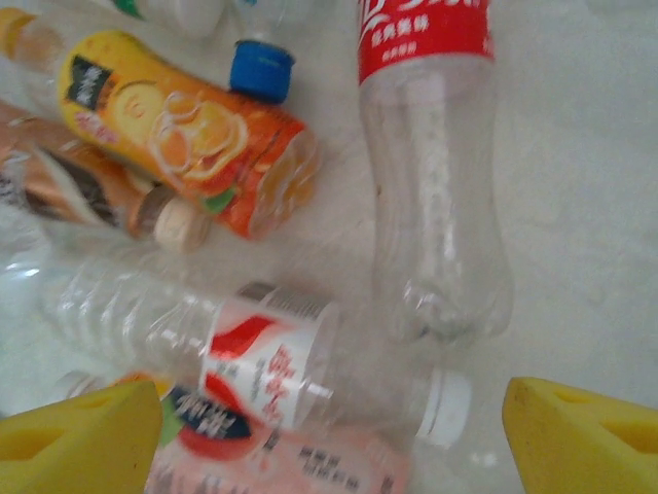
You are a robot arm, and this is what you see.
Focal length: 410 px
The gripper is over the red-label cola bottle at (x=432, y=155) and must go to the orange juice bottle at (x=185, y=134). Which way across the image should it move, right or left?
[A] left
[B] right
[A] left
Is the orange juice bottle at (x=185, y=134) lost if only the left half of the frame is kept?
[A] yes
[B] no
[B] no
